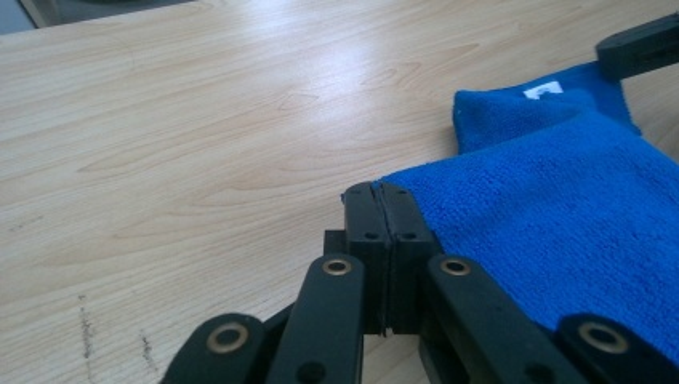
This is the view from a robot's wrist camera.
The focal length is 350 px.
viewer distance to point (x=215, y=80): 26 centimeters
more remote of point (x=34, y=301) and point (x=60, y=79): Point (x=60, y=79)
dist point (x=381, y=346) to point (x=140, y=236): 13 centimeters
